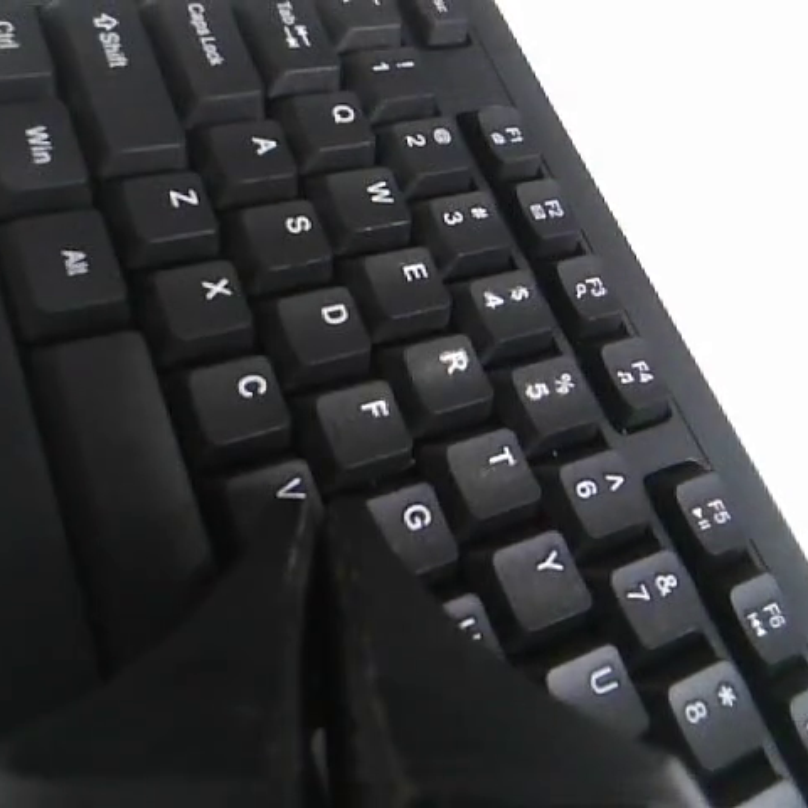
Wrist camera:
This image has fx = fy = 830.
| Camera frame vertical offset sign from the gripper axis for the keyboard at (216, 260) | up |
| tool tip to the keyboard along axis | 4.4 cm |
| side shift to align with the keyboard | left: 1.7 cm |
